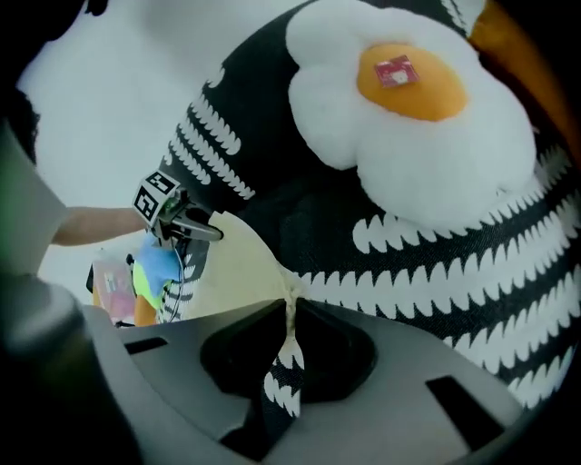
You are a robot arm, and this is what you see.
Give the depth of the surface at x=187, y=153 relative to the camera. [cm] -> 27.0 cm
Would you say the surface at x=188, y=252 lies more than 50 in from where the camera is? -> nope
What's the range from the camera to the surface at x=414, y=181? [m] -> 0.099 m
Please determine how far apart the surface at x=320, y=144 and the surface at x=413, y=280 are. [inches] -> 7.5 in
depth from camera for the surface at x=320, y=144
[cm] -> 16.8 cm
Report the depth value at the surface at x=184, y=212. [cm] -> 25.2 cm
